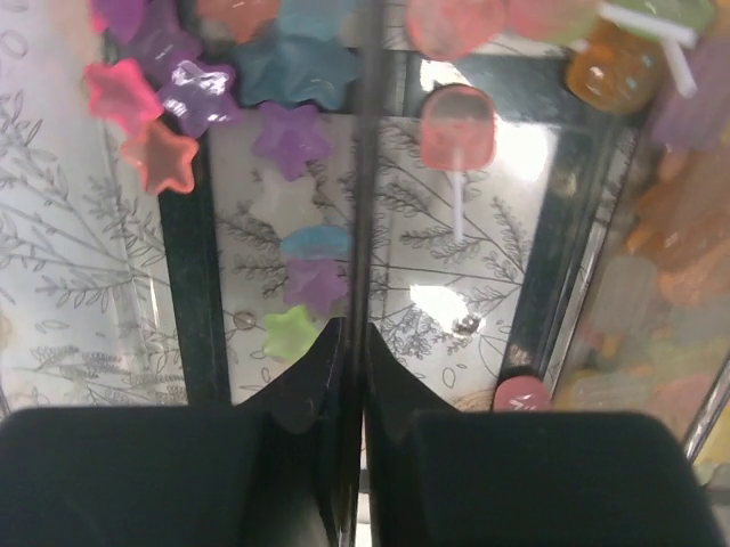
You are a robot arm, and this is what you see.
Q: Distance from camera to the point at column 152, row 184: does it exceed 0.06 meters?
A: yes
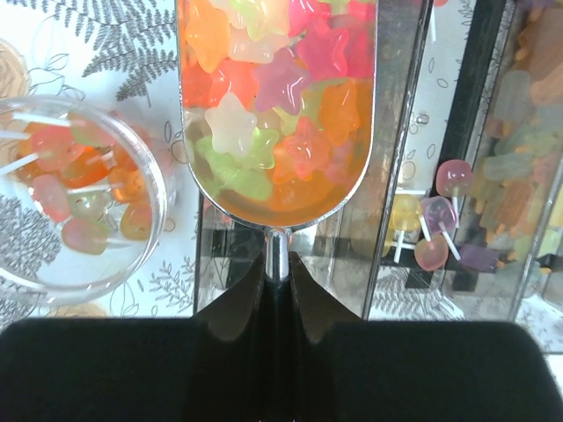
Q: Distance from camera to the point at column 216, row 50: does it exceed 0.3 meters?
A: no
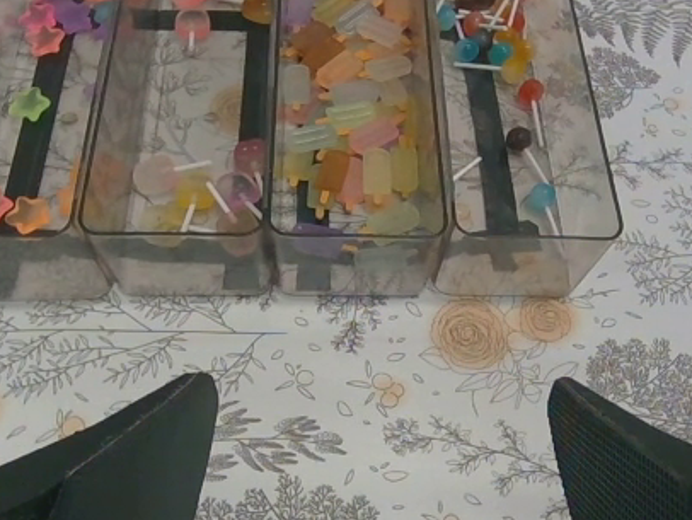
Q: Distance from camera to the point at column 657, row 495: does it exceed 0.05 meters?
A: yes
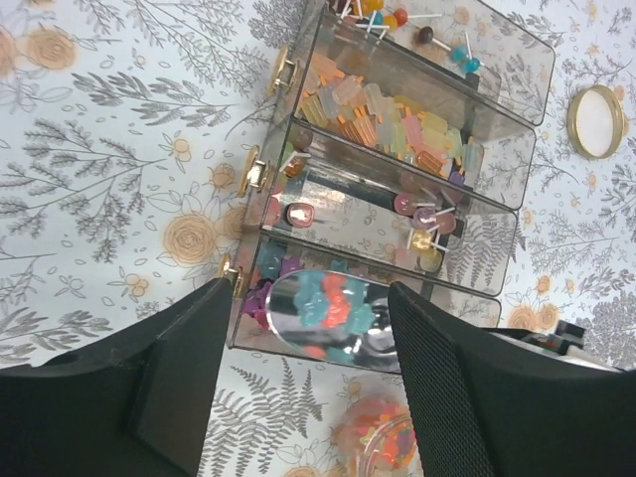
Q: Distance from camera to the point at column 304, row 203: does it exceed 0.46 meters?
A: no
